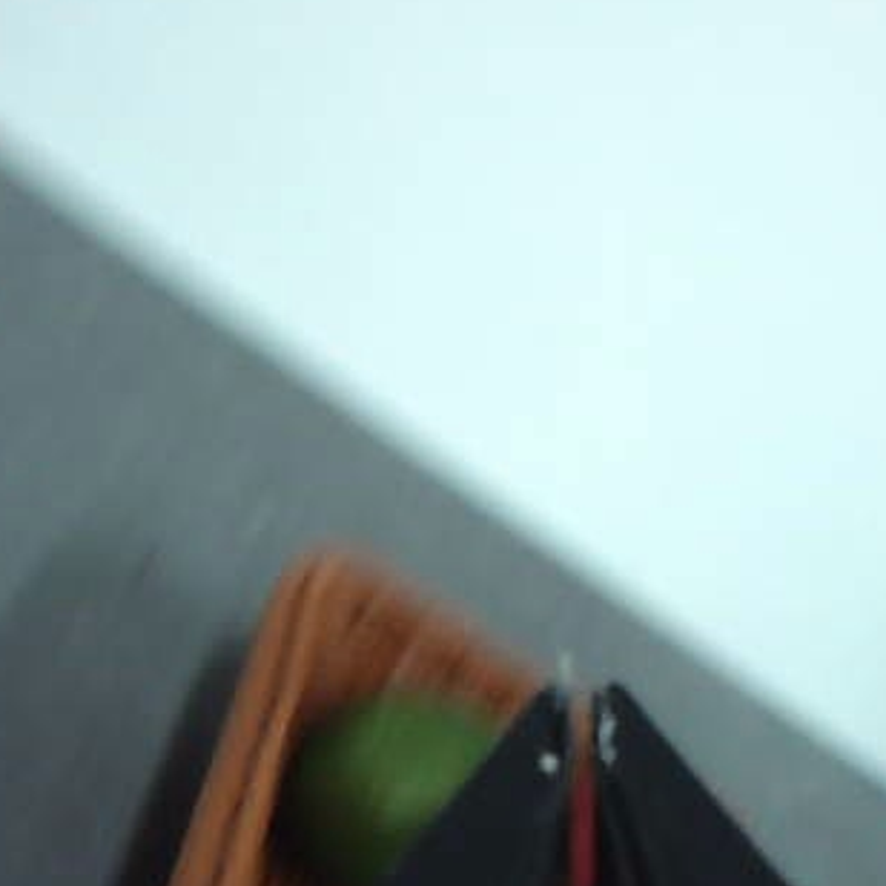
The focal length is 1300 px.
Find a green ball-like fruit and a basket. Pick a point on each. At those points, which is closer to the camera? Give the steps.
Green ball-like fruit: pixel (379, 778), depth ≈ 35.1 cm
Basket: pixel (259, 789), depth ≈ 28.3 cm
Comparison: 28.3 < 35.1
Answer: basket
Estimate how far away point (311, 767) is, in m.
0.355
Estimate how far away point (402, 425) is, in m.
0.750
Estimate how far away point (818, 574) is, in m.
0.792
